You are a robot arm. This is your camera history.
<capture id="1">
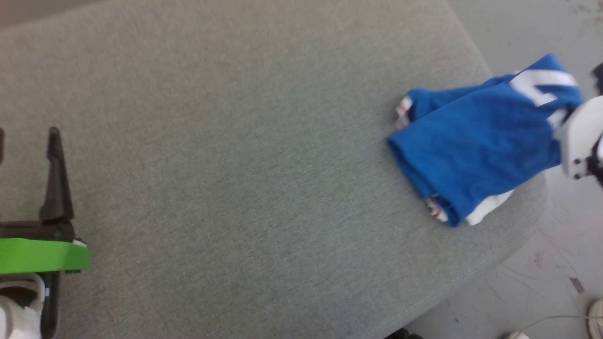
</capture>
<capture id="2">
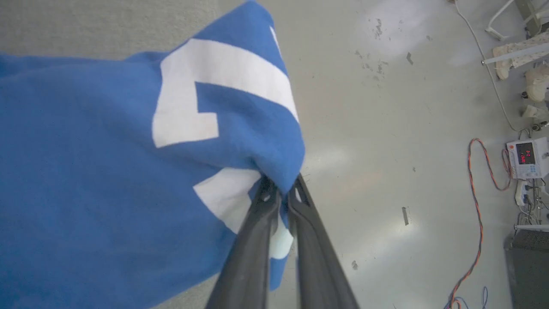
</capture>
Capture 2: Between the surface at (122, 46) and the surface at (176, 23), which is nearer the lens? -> the surface at (122, 46)
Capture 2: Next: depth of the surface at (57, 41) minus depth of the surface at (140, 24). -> -0.028m
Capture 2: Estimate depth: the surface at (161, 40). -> 0.166m
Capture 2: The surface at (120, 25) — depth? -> 0.151m
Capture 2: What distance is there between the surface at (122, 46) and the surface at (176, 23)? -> 0.049m
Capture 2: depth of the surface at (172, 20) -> 0.172m
